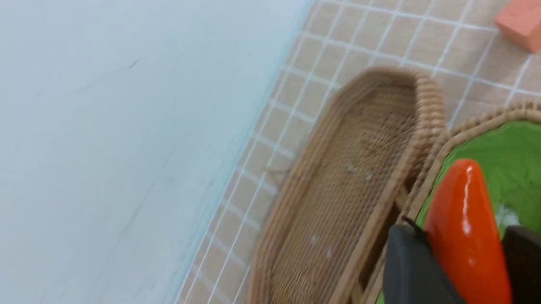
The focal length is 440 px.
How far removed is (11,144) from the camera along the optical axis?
44.0cm

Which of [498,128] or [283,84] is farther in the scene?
[283,84]

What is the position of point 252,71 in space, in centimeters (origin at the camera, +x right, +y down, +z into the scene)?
(-2.4, -11.1, 60.4)

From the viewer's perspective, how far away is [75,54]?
0.446 metres

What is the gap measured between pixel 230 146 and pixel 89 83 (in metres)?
0.207

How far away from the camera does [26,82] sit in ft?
1.404

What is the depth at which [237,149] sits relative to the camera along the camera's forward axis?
0.619 m

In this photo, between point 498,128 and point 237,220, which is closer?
point 498,128

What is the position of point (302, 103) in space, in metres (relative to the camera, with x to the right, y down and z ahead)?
(0.042, -0.065, 0.571)

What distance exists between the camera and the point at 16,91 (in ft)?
1.397

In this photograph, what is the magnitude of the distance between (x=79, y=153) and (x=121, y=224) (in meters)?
0.109

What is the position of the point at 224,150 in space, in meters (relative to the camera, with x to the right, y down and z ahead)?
(-0.063, -0.002, 0.610)

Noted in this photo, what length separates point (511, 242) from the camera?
10.3cm

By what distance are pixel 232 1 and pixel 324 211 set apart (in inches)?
11.29

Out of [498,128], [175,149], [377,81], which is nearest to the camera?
[498,128]

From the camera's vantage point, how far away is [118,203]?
1.752 feet

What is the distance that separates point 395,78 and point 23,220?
40.5 cm

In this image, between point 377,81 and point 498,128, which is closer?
point 498,128

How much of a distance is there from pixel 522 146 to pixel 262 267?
0.911ft

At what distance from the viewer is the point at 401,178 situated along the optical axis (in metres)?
0.319

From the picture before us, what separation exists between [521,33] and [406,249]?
354mm

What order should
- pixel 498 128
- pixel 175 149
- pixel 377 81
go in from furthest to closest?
pixel 175 149, pixel 377 81, pixel 498 128

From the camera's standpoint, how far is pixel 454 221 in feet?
0.325
